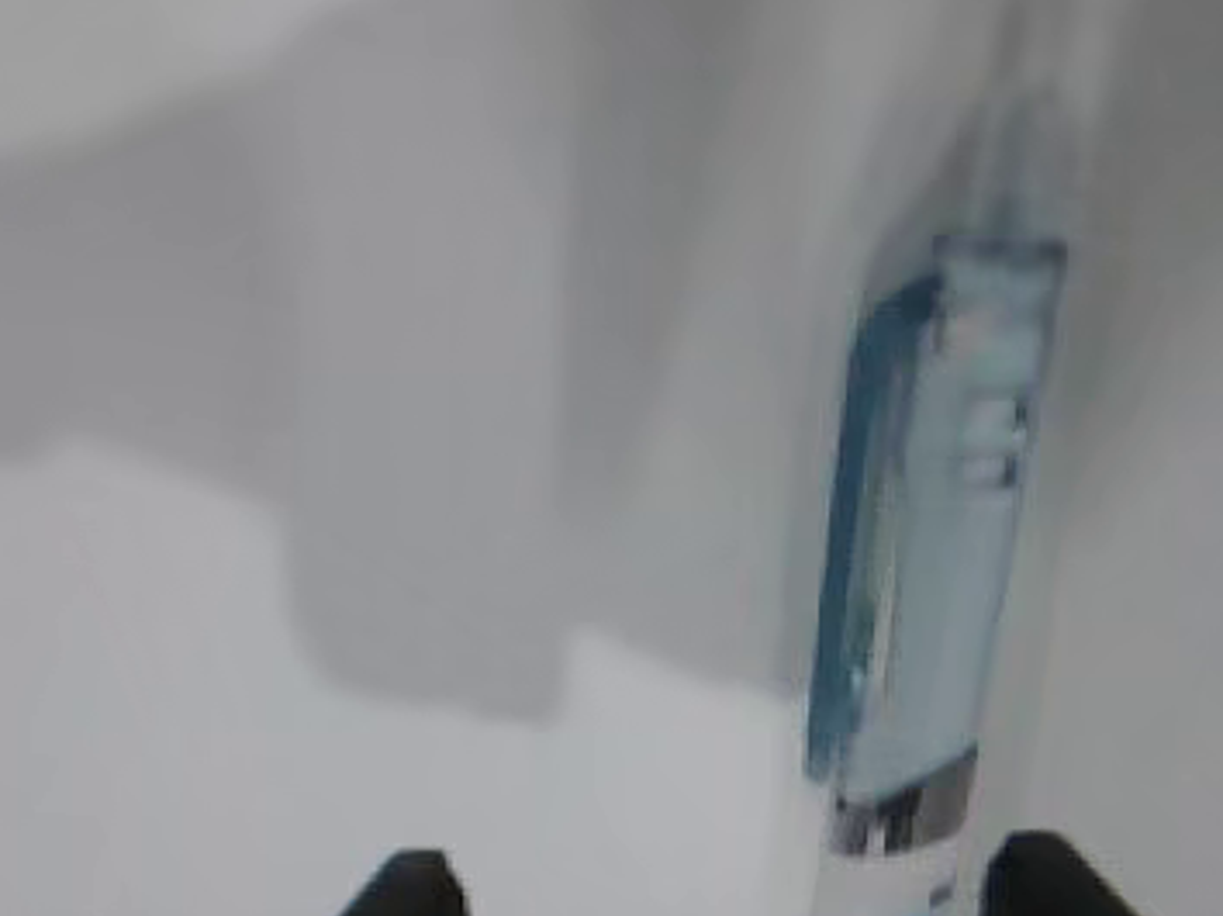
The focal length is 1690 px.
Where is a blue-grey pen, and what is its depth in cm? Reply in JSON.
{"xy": [955, 350], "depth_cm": 13.2}
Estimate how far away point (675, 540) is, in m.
0.14
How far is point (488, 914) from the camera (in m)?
0.16
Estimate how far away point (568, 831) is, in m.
0.15
